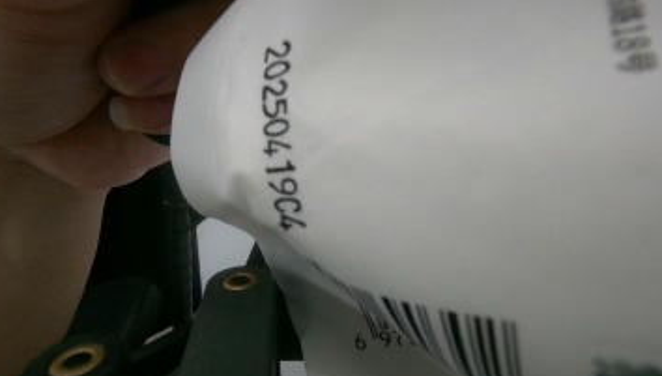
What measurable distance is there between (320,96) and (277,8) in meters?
0.019

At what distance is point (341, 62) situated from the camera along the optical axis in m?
0.061

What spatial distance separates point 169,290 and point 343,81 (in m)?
0.315

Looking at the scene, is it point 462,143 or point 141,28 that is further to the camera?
point 141,28

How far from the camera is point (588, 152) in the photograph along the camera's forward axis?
0.046 m

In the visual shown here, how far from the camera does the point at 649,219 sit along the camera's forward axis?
0.043 metres

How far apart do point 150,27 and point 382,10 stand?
0.054 metres

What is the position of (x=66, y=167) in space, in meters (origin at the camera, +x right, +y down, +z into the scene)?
(-0.068, -0.005, 0.106)

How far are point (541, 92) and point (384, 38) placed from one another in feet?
0.076

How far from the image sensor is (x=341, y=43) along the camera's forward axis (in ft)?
0.204

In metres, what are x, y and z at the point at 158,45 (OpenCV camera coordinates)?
(-0.037, -0.030, 0.088)

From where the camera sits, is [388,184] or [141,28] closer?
[388,184]

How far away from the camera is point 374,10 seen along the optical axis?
2.39 inches

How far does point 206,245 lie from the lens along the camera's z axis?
1.227 ft

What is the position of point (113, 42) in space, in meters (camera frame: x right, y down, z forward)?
(-0.045, -0.030, 0.085)

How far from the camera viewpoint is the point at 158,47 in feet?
0.290

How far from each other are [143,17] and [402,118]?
6.6 centimetres

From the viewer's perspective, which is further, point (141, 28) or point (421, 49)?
point (141, 28)

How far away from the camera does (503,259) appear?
0.164 ft

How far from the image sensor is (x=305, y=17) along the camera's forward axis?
0.065 metres
